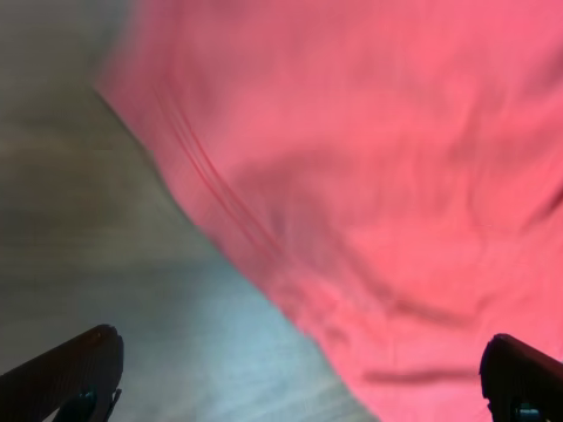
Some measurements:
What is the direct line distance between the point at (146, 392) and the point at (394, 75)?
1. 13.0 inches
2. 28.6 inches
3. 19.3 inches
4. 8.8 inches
4
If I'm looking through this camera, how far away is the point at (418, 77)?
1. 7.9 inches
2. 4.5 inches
1
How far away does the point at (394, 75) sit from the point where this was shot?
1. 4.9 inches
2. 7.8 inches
2
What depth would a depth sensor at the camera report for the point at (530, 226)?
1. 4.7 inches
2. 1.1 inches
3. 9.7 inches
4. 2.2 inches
3
